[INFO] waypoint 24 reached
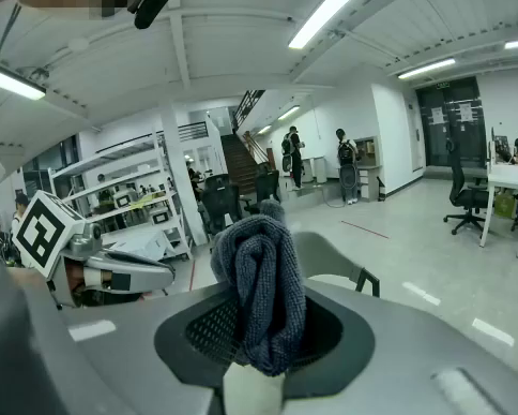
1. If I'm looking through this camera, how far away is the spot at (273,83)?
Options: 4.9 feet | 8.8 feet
8.8 feet
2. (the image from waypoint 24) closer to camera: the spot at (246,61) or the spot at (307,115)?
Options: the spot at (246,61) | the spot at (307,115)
the spot at (246,61)
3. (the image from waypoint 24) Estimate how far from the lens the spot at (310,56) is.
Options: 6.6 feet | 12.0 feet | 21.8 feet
6.6 feet
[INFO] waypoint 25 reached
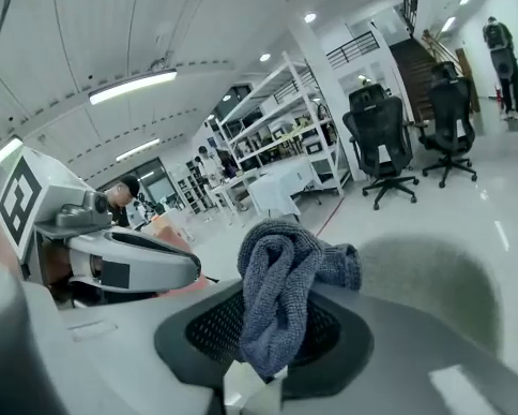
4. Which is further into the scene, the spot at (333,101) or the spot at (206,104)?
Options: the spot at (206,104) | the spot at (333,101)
the spot at (206,104)
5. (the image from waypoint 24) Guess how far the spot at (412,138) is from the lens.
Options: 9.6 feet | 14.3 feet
9.6 feet
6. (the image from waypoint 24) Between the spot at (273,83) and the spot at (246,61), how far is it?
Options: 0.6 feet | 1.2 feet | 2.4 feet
2.4 feet
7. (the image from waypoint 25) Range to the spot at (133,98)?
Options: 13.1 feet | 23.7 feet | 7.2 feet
7.2 feet
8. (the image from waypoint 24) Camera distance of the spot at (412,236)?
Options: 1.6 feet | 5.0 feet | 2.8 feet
5.0 feet
